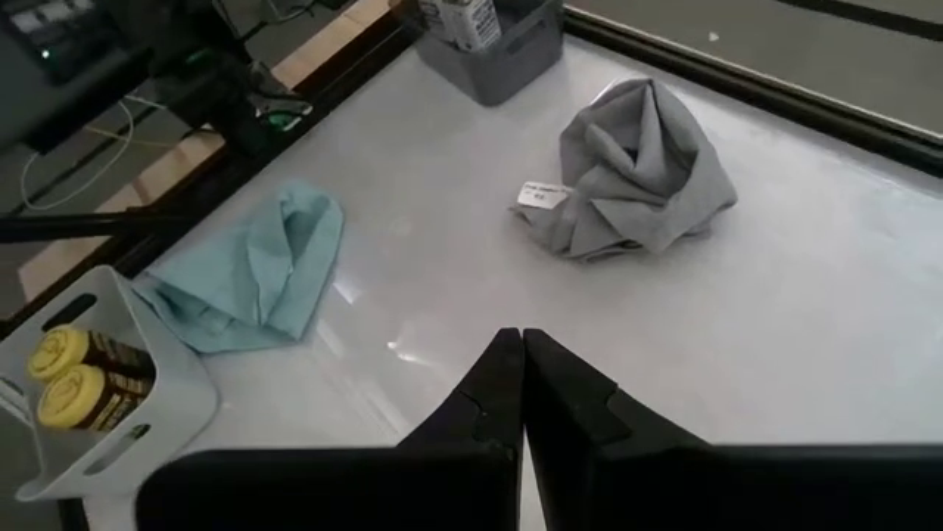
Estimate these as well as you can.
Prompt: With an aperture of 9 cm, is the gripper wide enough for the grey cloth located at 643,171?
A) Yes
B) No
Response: B)

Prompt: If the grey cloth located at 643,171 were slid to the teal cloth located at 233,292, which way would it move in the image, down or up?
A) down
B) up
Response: A)

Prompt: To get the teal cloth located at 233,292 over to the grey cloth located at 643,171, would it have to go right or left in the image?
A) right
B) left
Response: A)

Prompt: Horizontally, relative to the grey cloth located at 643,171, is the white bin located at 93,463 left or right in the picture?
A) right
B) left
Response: B)

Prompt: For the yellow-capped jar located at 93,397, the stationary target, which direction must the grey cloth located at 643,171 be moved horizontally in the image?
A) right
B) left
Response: B)

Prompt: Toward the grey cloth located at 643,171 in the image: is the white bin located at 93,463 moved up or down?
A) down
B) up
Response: B)

